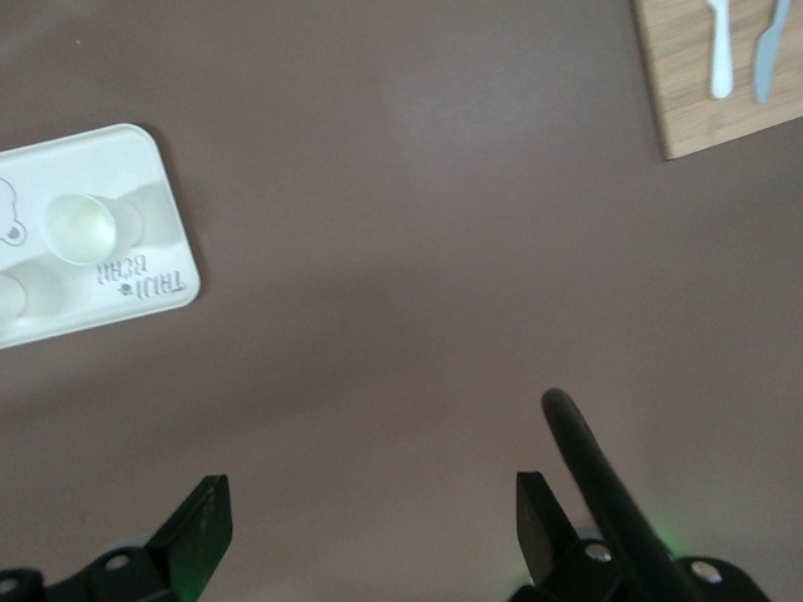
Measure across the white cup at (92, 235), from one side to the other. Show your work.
True size: about 7.7 cm
Edges: (92, 196), (92, 264)
Size in pixels = 264 - 196 = 68 px
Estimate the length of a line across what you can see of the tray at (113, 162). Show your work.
True size: about 22.2 cm
Edges: (59, 139), (102, 324)
Size in pixels = sqrt((102 - 59)^2 + (324 - 139)^2) = 190 px
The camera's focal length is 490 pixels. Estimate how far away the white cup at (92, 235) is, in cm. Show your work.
Distance from the camera = focal length * true size / size in pixels = 490 * 7.7 / 68 = 55.5 cm
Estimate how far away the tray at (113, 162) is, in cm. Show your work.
Distance from the camera = focal length * true size / size in pixels = 490 * 22.2 / 190 = 57.3 cm
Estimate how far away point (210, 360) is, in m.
0.624
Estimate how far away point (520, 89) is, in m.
0.558
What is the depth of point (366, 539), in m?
0.689
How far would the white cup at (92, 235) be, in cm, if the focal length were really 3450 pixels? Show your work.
Distance from the camera = focal length * true size / size in pixels = 3450 * 7.7 / 68 = 390.7 cm
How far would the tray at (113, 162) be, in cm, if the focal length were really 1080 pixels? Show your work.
Distance from the camera = focal length * true size / size in pixels = 1080 * 22.2 / 190 = 126.2 cm
